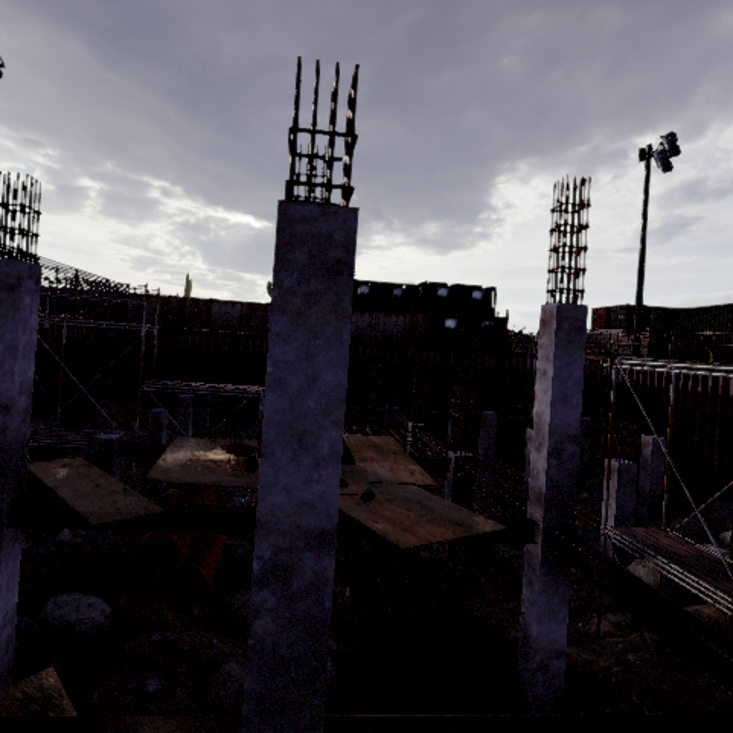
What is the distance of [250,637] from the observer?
12.0 feet

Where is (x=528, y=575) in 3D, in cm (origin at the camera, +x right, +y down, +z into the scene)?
(310, 401, 987)

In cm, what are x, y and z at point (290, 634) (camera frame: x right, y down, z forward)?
(-57, 198, 370)

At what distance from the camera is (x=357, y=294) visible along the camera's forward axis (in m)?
40.8

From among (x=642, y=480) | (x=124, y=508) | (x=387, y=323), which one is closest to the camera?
(x=124, y=508)

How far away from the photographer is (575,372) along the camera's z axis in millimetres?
9343

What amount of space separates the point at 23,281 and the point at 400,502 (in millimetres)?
7963

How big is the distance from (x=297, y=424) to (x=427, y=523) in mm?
6035

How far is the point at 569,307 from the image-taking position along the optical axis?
926cm

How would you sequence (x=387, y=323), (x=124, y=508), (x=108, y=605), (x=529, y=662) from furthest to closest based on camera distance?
1. (x=387, y=323)
2. (x=108, y=605)
3. (x=529, y=662)
4. (x=124, y=508)

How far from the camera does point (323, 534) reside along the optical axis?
12.1ft

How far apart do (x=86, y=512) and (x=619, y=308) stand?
49515 mm

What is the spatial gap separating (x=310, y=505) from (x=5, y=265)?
7.43 m

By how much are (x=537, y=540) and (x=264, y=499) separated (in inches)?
295

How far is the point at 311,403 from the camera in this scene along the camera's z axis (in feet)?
11.9

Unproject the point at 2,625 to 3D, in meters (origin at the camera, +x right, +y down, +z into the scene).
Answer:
(-6.21, 4.40, 8.20)

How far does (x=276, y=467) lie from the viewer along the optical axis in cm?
362

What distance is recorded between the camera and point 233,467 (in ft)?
35.9

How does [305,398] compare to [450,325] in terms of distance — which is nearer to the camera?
[305,398]

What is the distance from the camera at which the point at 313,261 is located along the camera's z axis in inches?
141

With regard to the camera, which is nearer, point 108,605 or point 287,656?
point 287,656

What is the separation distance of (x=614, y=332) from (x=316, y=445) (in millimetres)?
47961
